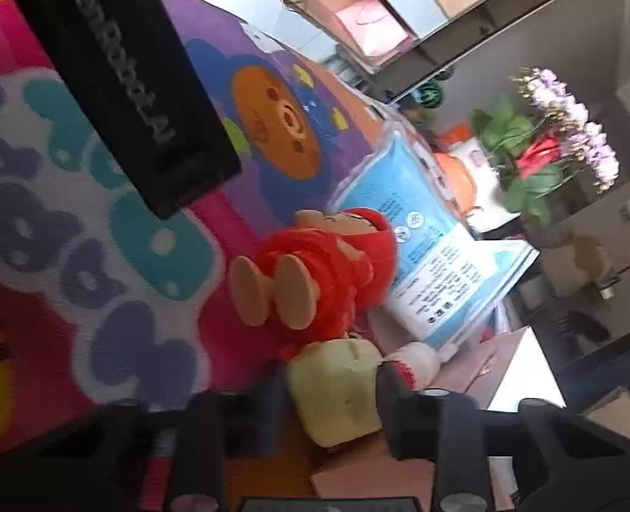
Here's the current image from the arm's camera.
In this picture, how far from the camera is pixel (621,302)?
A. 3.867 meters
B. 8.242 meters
A
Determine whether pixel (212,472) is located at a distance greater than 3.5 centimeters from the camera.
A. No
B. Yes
B
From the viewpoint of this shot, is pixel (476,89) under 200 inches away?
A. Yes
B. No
A
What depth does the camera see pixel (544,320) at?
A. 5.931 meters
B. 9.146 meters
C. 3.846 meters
C
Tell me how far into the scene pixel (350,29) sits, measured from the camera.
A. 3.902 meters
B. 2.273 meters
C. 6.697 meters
B
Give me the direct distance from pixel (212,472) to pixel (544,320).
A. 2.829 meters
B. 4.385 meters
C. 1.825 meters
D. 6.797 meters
B
